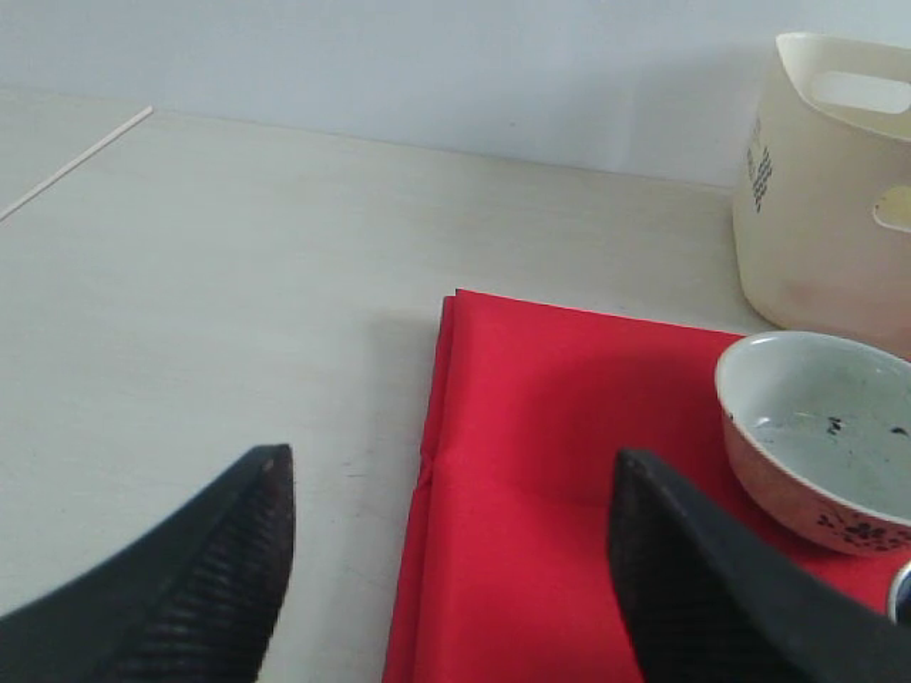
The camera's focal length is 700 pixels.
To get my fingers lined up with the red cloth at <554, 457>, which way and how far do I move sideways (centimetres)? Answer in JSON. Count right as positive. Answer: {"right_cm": 4.8}
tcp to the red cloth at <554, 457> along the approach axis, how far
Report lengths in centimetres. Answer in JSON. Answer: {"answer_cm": 19.6}
